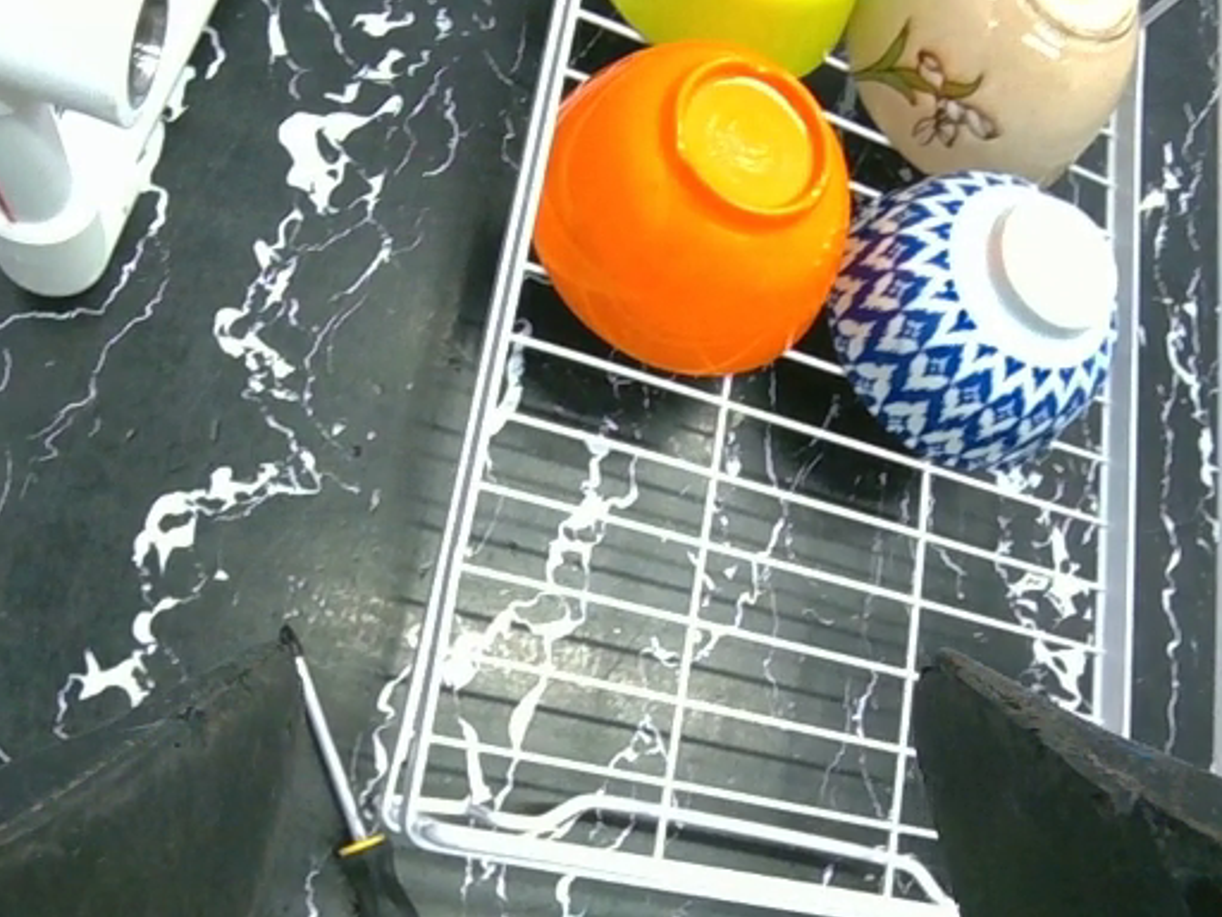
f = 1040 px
Question: the orange bowl at (693, 218) or the beige bowl at (994, 48) nearer to camera
Answer: orange bowl

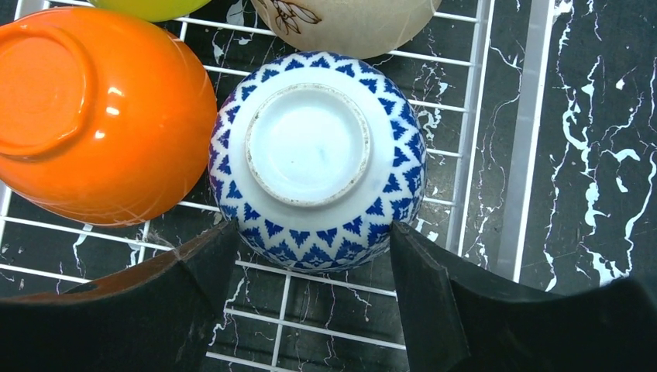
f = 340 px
Question: the dish rack at (293, 335) or the blue-and-white bowl at (318, 150) nearer to camera
Answer: blue-and-white bowl

